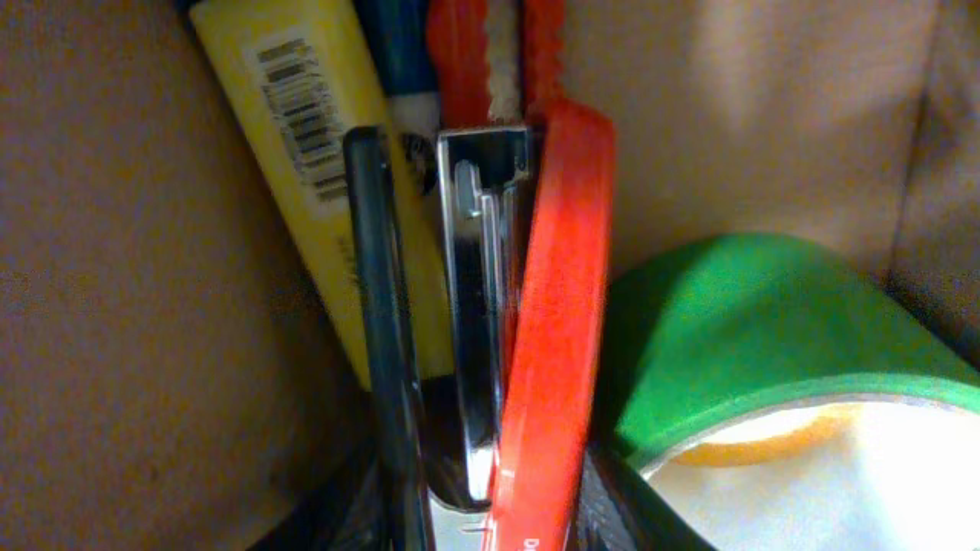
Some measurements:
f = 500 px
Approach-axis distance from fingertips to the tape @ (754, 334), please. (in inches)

0.2 inches

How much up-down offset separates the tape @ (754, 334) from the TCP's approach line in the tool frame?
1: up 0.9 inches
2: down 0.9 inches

1

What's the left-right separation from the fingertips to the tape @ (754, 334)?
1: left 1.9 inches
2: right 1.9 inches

2

